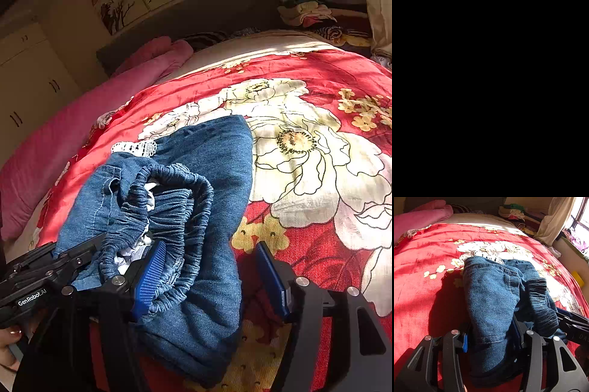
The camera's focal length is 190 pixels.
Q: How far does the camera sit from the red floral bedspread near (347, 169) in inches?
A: 4.5 in.
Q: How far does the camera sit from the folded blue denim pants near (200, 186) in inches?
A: 5.1 in.
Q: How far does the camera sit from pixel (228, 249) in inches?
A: 4.2 in.
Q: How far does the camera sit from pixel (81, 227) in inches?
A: 5.6 in.
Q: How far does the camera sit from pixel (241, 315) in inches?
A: 3.6 in.
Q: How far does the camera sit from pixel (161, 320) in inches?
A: 3.5 in.
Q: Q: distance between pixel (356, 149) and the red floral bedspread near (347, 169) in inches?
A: 1.3 in.
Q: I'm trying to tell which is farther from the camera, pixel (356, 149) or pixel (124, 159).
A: Pixel (124, 159).
